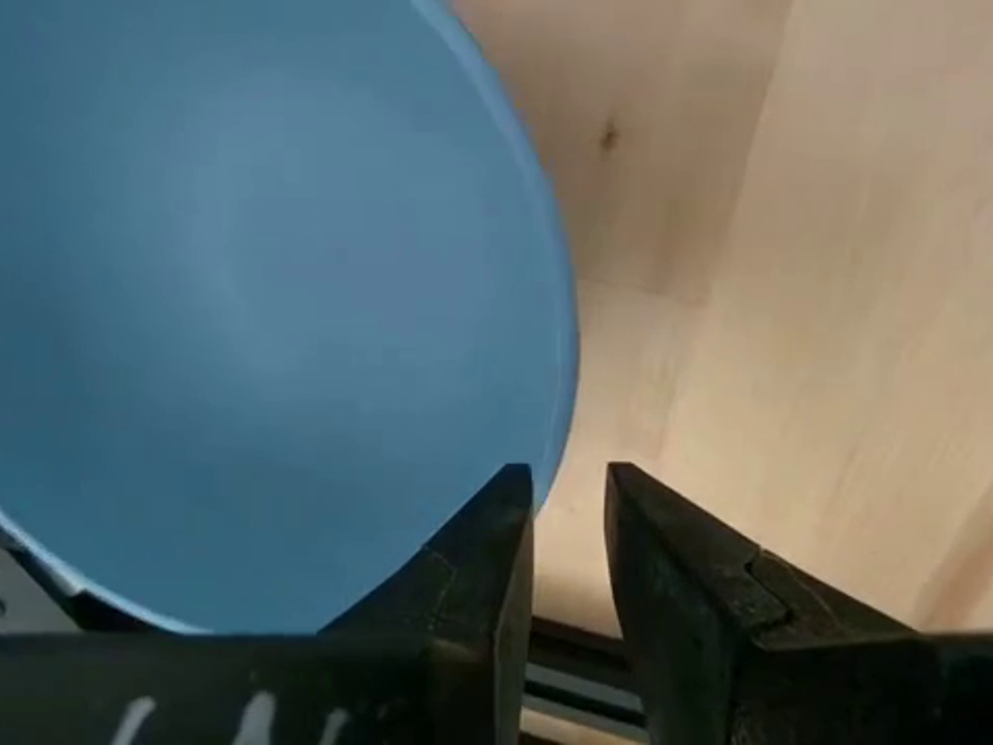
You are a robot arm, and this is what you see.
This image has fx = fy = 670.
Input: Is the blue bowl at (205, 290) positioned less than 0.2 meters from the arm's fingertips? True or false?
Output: True
